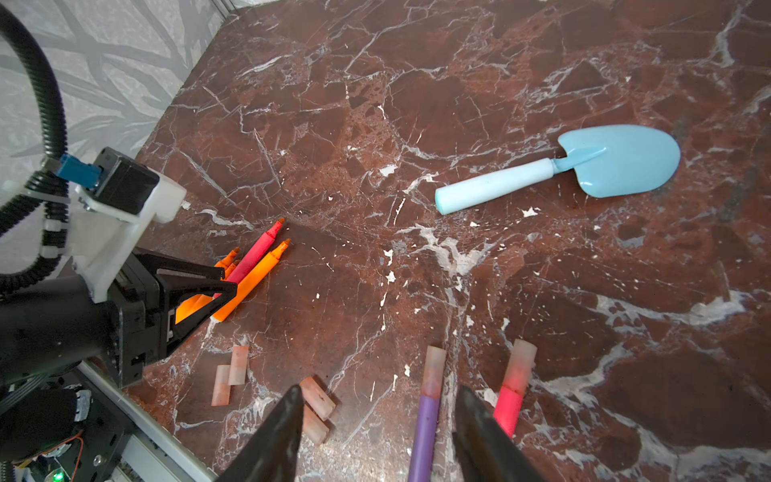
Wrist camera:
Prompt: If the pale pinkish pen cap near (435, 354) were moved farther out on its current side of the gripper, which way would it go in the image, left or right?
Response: Right

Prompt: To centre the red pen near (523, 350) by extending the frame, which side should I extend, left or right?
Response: Right

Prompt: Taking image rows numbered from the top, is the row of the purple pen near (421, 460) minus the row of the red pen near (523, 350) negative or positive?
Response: Positive

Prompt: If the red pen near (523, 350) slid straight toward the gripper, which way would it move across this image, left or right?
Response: Left

